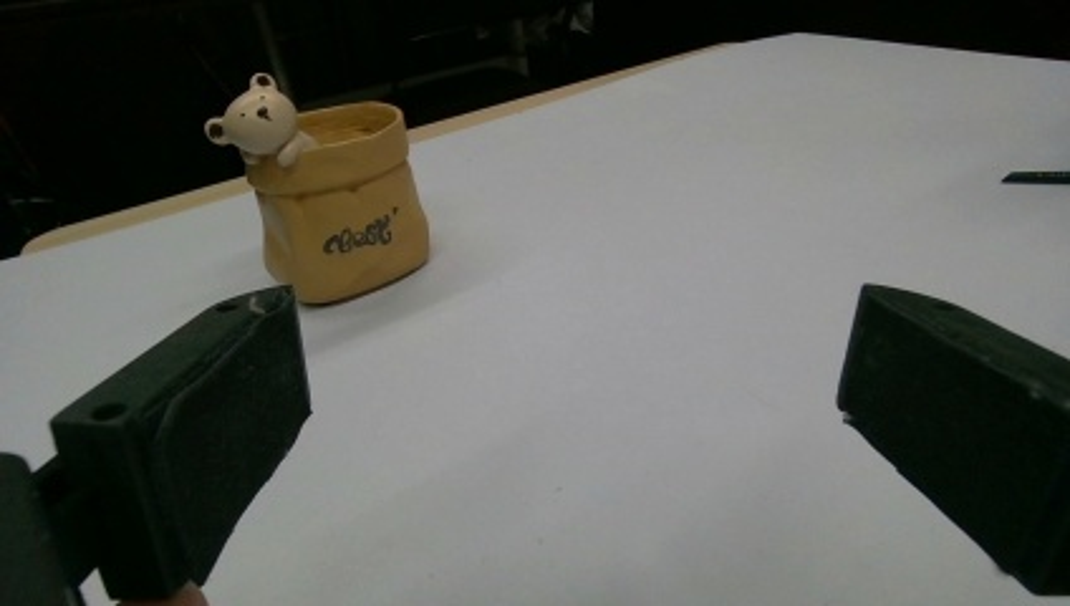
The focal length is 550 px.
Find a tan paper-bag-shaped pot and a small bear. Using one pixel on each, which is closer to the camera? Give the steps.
Tan paper-bag-shaped pot: at (344, 218), depth ≈ 25.1 cm
Small bear: at (253, 127), depth ≈ 21.6 cm
Compare the depths: 21.6 < 25.1
Closer to the camera: small bear
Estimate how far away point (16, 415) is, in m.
0.228
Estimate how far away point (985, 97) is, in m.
0.427
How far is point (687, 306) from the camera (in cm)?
24.8
